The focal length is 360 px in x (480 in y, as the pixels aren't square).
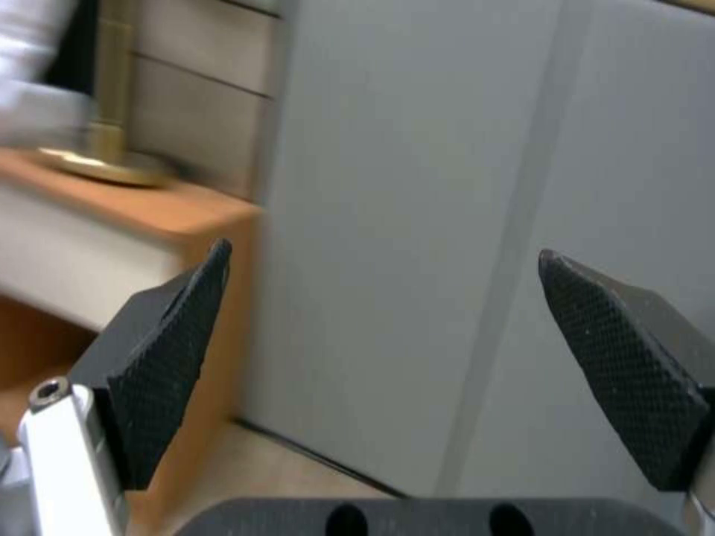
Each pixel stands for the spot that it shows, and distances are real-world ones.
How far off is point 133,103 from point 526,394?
100.4 centimetres

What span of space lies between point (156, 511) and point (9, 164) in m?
0.47

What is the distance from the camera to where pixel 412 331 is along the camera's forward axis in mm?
792

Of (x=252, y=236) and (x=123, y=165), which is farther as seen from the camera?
(x=252, y=236)

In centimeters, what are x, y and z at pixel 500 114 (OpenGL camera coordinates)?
(28.2, 23.0, -71.2)

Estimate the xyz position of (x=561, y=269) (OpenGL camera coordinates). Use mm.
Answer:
(61, 0, -108)

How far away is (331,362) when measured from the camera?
0.83 meters

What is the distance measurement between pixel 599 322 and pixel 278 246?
765mm

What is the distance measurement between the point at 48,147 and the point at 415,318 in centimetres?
70.6

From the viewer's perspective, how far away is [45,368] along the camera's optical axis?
76.0cm

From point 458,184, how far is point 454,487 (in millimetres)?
525

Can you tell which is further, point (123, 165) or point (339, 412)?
point (339, 412)

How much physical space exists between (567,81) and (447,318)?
0.42m

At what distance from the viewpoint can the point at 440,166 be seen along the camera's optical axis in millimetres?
740

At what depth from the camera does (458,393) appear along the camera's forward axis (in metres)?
0.79

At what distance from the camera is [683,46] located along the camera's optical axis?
654 millimetres

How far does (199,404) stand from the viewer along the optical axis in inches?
27.63

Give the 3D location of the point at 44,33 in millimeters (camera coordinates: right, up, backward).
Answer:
(-606, 339, -680)

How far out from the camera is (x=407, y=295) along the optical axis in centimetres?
78.3

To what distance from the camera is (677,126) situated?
671 millimetres
